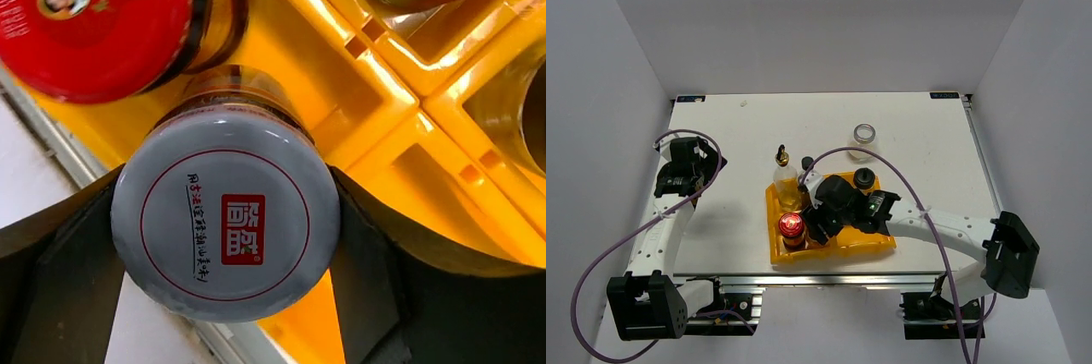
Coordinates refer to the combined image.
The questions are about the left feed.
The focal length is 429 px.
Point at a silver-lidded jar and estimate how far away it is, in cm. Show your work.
Location: (225, 214)
Endpoints: (124, 259), (315, 149)
Span in pixels = √((315 - 124)² + (259 - 149)²) = 220 px
Physical span ≈ 5.7 cm
Depth = focal length · physical span / span in pixels = 429 · 5.7 / 220 = 11.1 cm
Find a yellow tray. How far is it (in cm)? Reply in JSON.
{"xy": [292, 68], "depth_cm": 24.4}
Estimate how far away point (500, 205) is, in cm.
17.2
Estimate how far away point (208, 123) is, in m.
0.104
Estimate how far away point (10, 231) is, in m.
0.087
